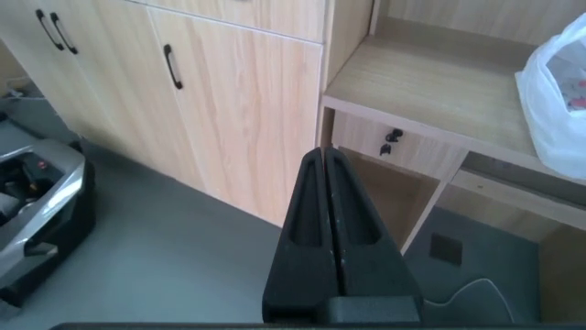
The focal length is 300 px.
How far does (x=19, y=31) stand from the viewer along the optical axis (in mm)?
866

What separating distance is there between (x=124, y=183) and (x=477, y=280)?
1.34 meters

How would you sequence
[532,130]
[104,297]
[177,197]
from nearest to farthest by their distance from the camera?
[532,130] → [104,297] → [177,197]

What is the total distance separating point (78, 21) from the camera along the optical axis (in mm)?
728

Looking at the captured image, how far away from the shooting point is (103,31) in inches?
28.16

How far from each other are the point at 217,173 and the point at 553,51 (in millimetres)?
844

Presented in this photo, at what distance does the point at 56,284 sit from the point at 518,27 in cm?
151.1

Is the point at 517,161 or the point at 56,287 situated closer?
the point at 517,161

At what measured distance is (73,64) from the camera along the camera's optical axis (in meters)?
0.87

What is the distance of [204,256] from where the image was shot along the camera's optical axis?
1.04m

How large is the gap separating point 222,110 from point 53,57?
59.1 centimetres

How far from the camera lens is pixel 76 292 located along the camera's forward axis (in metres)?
0.96

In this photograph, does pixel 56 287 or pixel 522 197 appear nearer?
pixel 522 197

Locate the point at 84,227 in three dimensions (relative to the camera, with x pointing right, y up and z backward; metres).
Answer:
(-0.734, -0.199, -1.056)

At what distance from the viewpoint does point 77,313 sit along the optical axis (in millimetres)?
920

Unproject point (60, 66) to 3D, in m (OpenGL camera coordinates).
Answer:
(-0.703, 0.313, -0.907)

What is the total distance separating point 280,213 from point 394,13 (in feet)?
2.16

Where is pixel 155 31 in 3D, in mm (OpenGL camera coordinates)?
(-295, 294, -639)

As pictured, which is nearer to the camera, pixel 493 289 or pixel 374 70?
pixel 374 70

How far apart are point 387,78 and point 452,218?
75.3 centimetres

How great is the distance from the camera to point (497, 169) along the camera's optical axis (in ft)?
1.88

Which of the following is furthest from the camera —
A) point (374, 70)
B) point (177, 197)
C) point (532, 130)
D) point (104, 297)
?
point (177, 197)

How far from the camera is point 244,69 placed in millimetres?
613
